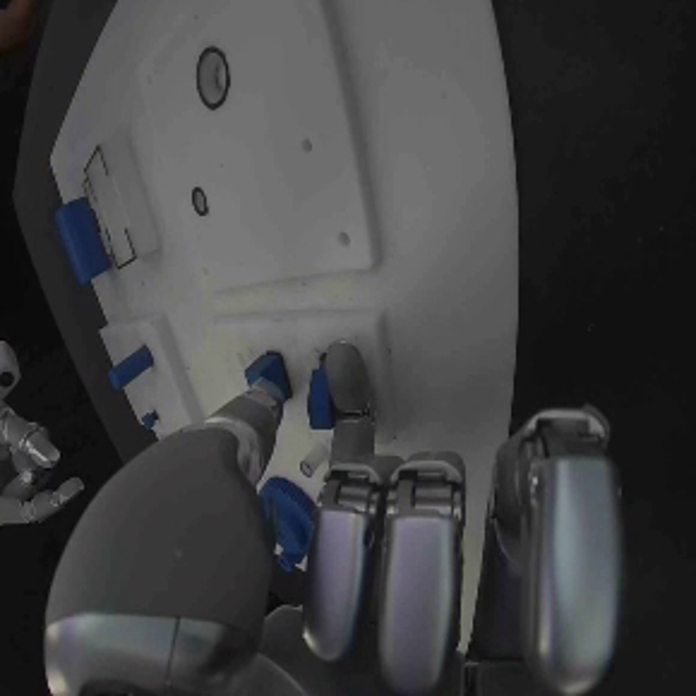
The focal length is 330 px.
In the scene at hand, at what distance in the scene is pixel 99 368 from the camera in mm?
417

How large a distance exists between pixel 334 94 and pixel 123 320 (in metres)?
0.28

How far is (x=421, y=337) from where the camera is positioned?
0.13 meters

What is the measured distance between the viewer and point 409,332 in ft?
0.43

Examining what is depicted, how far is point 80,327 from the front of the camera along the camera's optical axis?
401 mm

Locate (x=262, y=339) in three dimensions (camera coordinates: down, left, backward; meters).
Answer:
(-0.004, 0.044, -0.166)

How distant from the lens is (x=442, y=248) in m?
0.11

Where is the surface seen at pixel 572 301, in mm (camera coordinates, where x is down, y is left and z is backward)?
(-15, -76, -99)

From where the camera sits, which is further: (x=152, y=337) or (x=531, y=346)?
(x=152, y=337)

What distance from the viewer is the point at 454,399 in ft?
0.43

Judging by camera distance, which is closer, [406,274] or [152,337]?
[406,274]

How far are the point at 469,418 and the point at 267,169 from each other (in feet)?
0.37

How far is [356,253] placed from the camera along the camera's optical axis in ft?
0.40

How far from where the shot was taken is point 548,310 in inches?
4.10

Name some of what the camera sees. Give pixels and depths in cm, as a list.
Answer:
- small blue peg (320, 399): 13.5 cm

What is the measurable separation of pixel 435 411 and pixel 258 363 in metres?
0.09

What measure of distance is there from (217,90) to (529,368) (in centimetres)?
15.8

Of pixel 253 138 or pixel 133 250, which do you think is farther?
pixel 133 250
